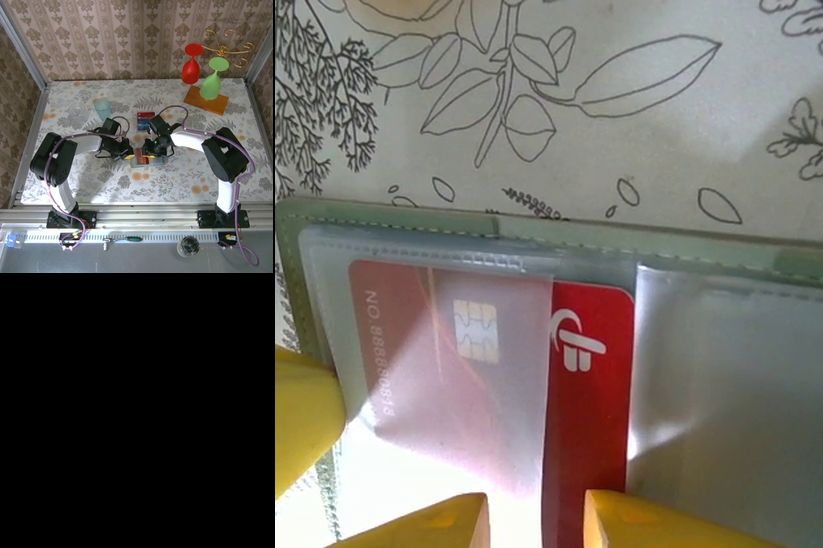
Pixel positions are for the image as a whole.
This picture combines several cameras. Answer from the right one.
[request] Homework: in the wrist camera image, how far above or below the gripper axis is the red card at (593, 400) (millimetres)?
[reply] 22 mm up
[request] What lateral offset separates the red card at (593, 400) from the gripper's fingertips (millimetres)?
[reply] 9 mm to the right
